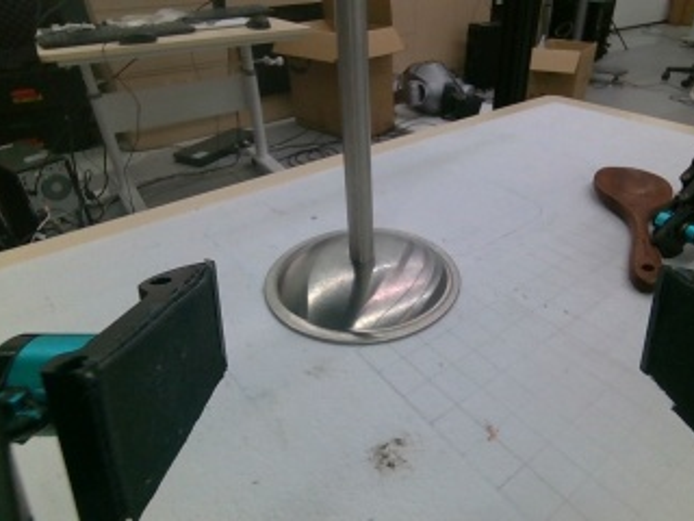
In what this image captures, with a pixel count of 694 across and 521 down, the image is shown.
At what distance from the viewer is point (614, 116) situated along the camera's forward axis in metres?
0.672

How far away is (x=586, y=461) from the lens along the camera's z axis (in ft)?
0.740

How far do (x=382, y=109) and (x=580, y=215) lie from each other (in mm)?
2007

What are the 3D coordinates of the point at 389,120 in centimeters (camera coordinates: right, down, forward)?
(21.8, -70.7, 237.2)

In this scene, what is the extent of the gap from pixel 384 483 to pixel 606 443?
0.117 meters

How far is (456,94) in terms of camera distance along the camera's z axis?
8.005 feet

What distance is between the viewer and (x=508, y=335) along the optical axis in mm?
304

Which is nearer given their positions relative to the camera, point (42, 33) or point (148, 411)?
point (148, 411)

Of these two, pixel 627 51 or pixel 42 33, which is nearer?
pixel 42 33

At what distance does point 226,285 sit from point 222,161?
6.565 ft

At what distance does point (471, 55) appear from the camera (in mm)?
2910

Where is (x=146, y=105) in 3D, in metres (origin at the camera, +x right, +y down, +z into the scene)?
(-0.768, -0.598, 1.879)

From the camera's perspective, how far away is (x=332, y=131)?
2.445m

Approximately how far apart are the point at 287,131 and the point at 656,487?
2.528 meters

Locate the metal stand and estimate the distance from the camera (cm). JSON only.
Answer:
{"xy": [361, 285], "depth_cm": 35.1}

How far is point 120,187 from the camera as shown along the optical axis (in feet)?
6.047

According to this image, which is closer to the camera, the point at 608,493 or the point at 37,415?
the point at 37,415

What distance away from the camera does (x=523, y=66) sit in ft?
5.592
